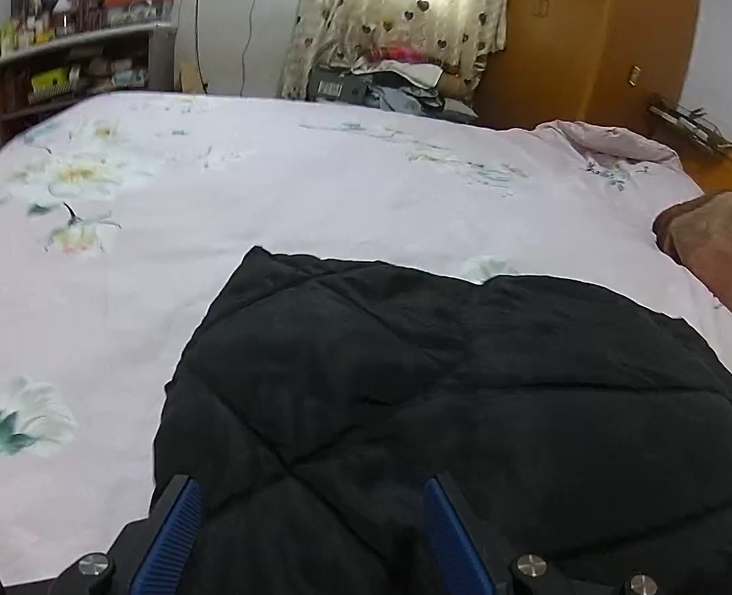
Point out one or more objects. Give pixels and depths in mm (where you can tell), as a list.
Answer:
- pink quilt (606, 141): 1090 mm
- bed (113, 286): 281 mm
- cluttered shelf (72, 64): 1149 mm
- wooden wardrobe (598, 9)
- black quilted jacket (451, 435): 151 mm

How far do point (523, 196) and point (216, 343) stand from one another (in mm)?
692

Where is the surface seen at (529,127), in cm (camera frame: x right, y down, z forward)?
(70.5, -73.6, 155.8)

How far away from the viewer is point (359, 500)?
126mm

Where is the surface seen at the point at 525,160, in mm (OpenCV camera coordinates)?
(421, -369, 990)

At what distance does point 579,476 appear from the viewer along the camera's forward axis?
0.440ft

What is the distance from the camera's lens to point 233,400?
0.15m

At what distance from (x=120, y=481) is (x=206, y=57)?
6.381 feet

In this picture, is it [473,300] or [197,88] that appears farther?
[197,88]

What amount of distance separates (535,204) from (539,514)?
2.203ft

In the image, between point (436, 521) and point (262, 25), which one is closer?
point (436, 521)

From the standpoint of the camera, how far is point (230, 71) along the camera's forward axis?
165.3 centimetres

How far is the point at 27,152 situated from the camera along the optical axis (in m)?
0.43

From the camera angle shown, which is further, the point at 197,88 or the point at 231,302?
the point at 197,88

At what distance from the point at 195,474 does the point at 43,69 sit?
5.988 ft

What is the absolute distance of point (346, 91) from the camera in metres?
1.56

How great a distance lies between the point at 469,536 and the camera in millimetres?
81

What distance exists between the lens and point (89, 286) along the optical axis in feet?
0.89
